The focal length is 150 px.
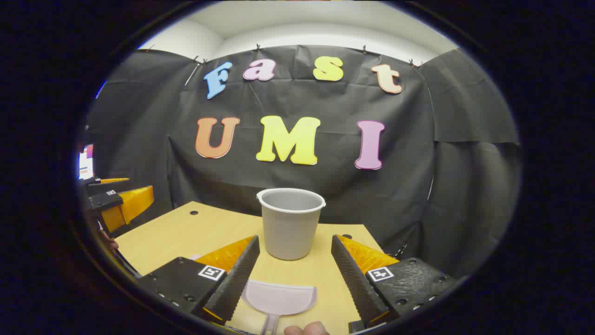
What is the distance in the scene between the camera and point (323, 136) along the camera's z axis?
0.780m

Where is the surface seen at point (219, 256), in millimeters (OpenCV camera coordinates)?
(-60, 67, 97)

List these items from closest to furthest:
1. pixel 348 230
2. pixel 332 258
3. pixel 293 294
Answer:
1. pixel 293 294
2. pixel 332 258
3. pixel 348 230

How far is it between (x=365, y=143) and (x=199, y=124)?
1.057 meters

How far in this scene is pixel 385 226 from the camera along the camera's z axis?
0.834 m

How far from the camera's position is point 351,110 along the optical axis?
726 mm

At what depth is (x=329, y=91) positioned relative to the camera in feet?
2.346

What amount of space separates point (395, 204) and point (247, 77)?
4.366 ft

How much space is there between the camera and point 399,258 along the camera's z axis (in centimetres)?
80.0

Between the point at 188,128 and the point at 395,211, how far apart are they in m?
1.516

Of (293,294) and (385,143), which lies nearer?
(293,294)

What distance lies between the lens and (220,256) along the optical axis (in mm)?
97

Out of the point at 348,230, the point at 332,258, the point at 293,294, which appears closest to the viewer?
the point at 293,294

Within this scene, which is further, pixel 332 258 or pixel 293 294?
pixel 332 258

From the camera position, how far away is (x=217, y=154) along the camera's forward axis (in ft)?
2.853

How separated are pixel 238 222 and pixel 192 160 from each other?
1.906ft

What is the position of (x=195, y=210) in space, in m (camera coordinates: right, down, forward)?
(-0.610, 0.200, 0.794)

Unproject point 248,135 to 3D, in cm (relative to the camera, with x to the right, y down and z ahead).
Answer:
(-26.7, -31.3, 83.5)

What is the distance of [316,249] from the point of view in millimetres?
535

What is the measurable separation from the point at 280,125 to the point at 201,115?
59.5 cm

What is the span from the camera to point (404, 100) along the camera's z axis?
0.616m

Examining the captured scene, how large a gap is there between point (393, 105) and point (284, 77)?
2.226 feet
